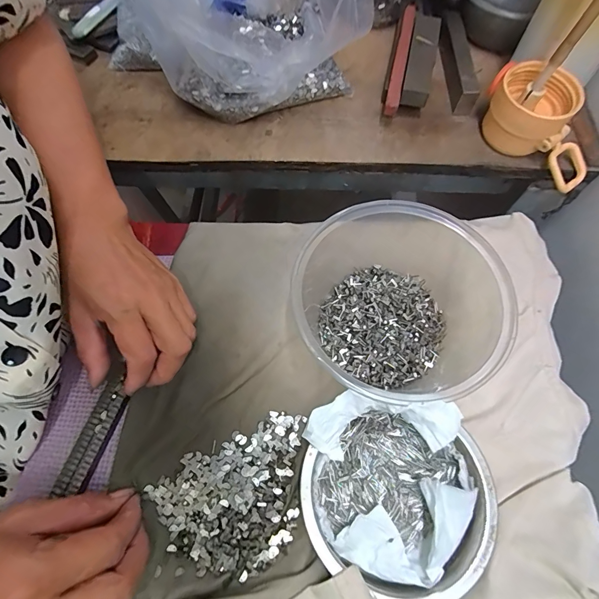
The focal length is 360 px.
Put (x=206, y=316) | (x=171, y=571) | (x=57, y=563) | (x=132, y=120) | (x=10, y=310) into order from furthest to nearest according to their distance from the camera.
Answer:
(x=132, y=120) > (x=206, y=316) > (x=171, y=571) > (x=10, y=310) > (x=57, y=563)

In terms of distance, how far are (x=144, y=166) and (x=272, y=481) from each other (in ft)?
0.981

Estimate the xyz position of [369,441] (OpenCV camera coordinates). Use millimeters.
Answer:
(52, 106, 267)

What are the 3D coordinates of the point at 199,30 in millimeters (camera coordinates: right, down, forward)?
(-96, -257, 341)

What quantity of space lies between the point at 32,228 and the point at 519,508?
0.358 meters

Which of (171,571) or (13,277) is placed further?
(171,571)

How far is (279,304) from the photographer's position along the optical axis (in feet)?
0.987

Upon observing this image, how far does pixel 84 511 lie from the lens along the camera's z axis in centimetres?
21.5

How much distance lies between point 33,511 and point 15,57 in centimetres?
29.9

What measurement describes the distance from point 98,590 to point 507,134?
0.431 meters

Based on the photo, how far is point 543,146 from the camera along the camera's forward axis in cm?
31.0

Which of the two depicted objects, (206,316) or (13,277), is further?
(206,316)

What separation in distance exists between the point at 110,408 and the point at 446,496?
0.794 ft

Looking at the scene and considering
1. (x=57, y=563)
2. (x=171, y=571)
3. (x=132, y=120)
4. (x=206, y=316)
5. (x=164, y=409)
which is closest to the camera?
(x=57, y=563)

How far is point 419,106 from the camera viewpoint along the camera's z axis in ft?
1.103

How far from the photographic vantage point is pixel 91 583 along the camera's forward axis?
0.615 ft

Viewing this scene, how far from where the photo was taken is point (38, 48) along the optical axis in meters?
0.263

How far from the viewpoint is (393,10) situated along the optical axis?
0.382 m

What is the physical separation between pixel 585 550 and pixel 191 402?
27.9 cm

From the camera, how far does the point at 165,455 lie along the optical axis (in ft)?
0.842

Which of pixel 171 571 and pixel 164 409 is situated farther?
pixel 164 409

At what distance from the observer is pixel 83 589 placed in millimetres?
184

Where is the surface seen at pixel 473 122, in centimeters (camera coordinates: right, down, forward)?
(17.1, -17.4, 35.1)
